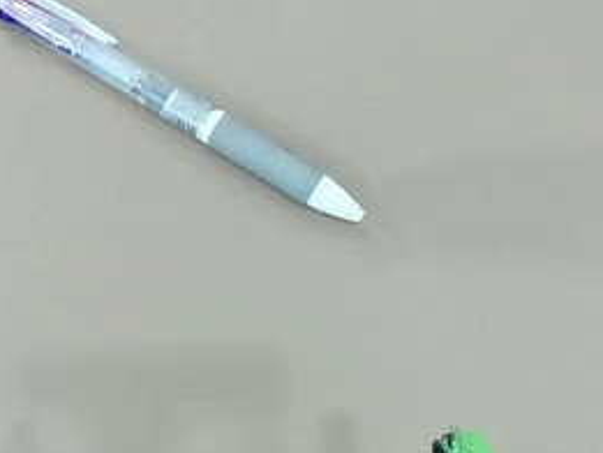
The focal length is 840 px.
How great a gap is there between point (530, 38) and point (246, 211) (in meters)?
0.105

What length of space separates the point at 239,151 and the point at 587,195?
108mm

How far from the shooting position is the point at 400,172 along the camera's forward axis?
250mm

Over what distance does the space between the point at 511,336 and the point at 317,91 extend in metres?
0.094

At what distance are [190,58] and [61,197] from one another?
0.192ft

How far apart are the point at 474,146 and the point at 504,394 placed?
7.4 cm

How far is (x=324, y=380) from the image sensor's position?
0.243 meters

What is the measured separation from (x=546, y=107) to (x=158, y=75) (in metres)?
0.121

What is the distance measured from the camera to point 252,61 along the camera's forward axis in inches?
10.00

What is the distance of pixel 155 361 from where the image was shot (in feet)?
0.798

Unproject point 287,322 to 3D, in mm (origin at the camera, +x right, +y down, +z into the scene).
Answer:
(-4, 28, 245)

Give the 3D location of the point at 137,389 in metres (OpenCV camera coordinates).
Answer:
(-0.048, 0.049, 0.242)

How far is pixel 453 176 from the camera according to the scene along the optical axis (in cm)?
25.0

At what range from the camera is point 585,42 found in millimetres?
256

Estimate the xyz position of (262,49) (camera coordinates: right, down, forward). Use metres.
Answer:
(-0.011, -0.054, 0.254)

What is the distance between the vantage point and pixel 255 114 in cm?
25.2

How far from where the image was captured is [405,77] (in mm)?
254

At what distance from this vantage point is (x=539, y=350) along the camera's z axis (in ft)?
0.803
